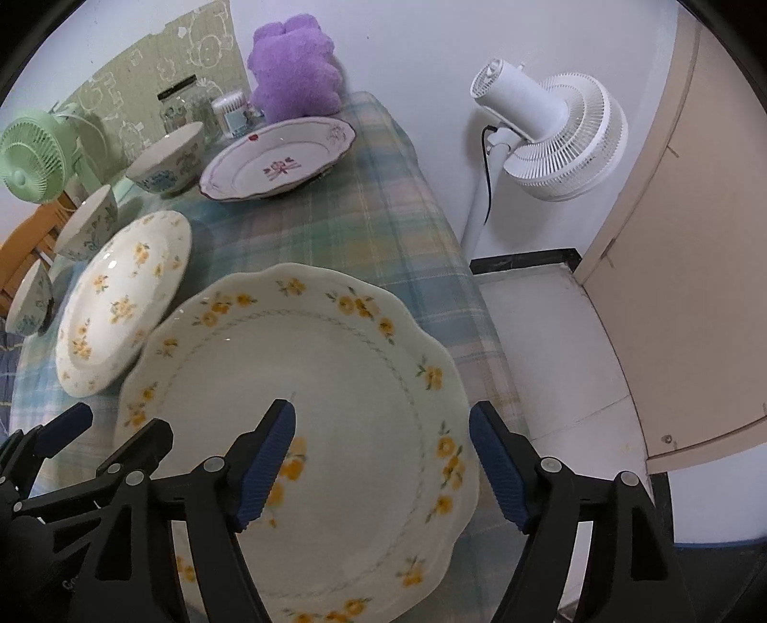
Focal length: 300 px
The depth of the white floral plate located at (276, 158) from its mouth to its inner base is 27 mm.
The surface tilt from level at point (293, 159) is 3°.
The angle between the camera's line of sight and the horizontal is 59°.
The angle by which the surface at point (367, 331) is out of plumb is 50°.
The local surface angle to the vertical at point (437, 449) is 44°.
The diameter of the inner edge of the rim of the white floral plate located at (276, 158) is 163 mm.
